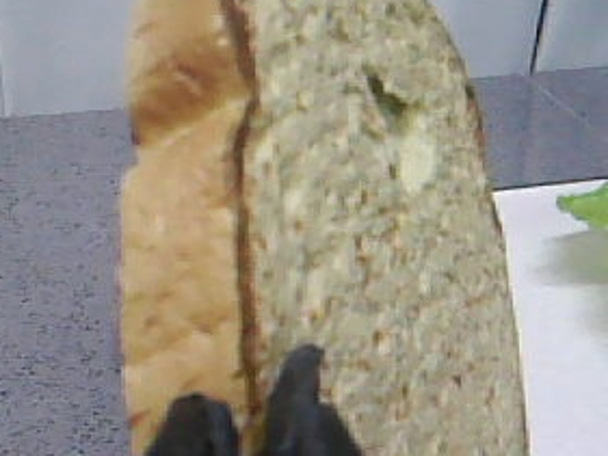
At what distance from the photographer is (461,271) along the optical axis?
0.592 ft

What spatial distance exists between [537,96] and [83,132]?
329 mm

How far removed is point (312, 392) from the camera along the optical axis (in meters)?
0.120

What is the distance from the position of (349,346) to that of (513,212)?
1.568 ft

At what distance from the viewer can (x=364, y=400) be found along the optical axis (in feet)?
0.476

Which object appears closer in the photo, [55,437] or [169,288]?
[169,288]

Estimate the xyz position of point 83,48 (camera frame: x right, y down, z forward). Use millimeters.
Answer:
(-148, -121, 708)

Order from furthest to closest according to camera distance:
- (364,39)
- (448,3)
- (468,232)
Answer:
(448,3) > (468,232) > (364,39)

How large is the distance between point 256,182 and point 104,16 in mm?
603

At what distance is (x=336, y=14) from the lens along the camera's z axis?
156 millimetres

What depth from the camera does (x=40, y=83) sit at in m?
0.713

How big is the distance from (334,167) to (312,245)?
0.014 metres

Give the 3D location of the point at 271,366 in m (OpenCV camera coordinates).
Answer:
(-0.004, 0.016, 0.126)

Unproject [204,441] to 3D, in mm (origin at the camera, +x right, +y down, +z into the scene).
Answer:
(-10, 22, 108)

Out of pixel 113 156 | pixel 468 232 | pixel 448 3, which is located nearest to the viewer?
pixel 468 232

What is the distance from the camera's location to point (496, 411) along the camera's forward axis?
18.5cm

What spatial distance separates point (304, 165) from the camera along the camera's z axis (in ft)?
0.458

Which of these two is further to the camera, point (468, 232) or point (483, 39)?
point (483, 39)

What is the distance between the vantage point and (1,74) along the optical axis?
70.2 centimetres

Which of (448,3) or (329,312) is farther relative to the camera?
(448,3)

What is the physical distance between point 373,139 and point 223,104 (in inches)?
1.40

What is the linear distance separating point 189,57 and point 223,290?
30 millimetres

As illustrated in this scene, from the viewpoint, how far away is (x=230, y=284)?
12.2 cm
